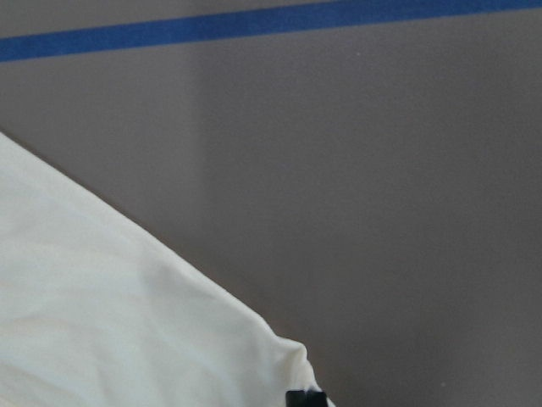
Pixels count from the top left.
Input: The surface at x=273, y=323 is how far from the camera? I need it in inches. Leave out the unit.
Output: 6.6
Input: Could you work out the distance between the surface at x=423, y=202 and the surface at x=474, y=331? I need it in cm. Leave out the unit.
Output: 5.7
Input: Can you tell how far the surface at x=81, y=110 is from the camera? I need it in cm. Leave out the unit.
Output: 16.9
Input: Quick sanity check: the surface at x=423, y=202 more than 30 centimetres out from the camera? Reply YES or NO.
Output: NO
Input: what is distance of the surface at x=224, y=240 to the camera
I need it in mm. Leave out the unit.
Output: 167
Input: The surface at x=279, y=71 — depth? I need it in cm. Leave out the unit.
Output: 15.9
